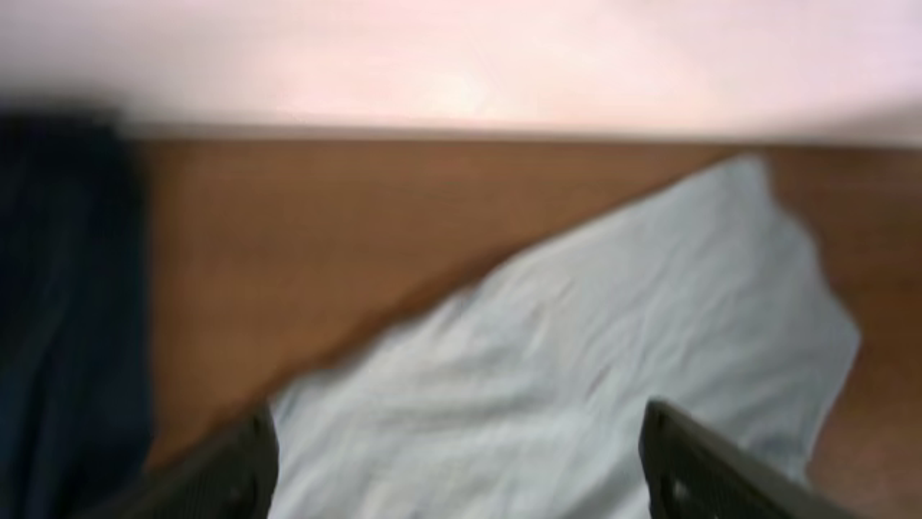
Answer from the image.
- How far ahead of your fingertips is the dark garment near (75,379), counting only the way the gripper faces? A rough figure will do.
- 7 cm
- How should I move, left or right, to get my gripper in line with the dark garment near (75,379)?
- left
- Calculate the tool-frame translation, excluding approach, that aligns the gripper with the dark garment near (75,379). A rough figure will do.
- left: 15 cm, then down: 5 cm
